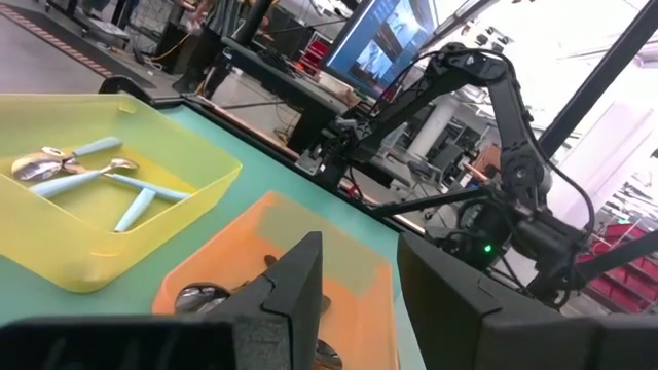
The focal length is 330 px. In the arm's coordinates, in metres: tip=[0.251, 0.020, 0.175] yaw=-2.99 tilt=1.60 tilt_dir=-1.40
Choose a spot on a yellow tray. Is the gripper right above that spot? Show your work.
Yellow tray: at (154, 222)
Spot straight below the gripper: below the picture
Gap right in the picture ≈ -0.109 m
Gap up in the picture ≈ 0.169 m
Picture right, in the arm's axes = (cos(yaw), sin(yaw)) = (cos(-2.99), sin(-2.99)) = (-0.989, -0.151)
Picture up, in the arm's axes = (-sin(yaw), cos(yaw)) = (0.151, -0.989)
Move = gap right × picture right + gap up × picture up = -0.109 × (-0.989, -0.151) + 0.169 × (0.151, -0.989) = (0.133, -0.151) m
Goal = tip + move = (0.251, 0.020) + (0.133, -0.151) = (0.384, -0.131) m
Length of the move = √(0.133² + (-0.151)²) = 0.201 m
Lined up (within 0.02 m)? 0.201 ≥ 0.02, so no
